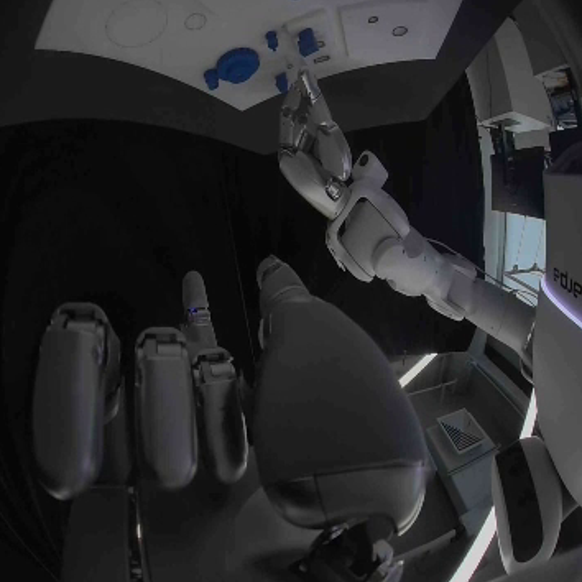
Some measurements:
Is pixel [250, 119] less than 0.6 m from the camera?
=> yes
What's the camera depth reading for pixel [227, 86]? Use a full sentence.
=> Measured from the camera, pixel [227, 86] is 0.308 m away.
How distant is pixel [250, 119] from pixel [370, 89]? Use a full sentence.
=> Measured in 3D, the distance from pixel [370, 89] to pixel [250, 119] is 0.281 m.
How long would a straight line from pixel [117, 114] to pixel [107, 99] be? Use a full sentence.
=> The real-world distance between pixel [117, 114] and pixel [107, 99] is approximately 0.047 m.
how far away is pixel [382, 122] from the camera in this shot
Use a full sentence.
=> The range from the camera to pixel [382, 122] is 0.636 m.
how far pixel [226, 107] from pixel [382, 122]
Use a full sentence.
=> Measured in 3D, the distance from pixel [226, 107] to pixel [382, 122] is 0.517 m.
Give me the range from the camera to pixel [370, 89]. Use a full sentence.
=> In camera coordinates, pixel [370, 89] has a depth of 0.416 m.
